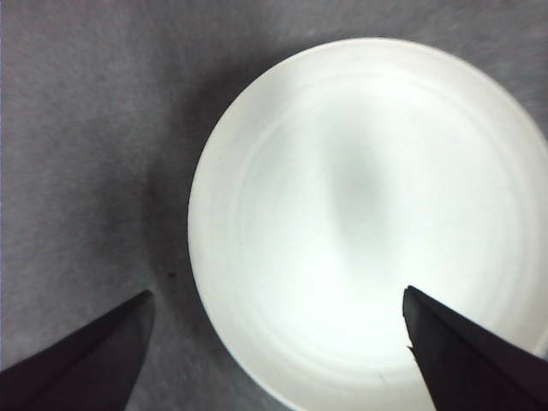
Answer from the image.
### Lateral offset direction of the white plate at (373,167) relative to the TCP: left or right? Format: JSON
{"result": "right"}

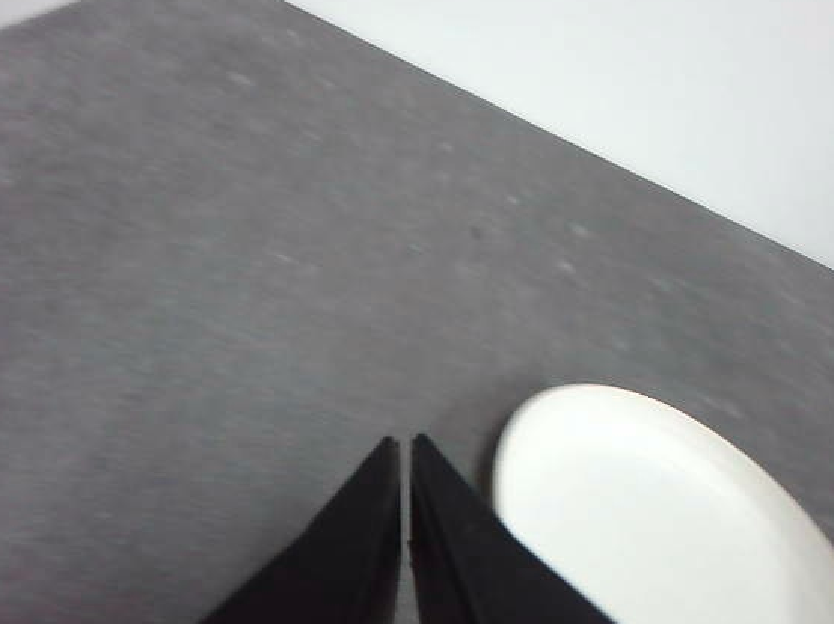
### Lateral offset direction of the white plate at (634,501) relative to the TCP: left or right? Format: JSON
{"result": "right"}

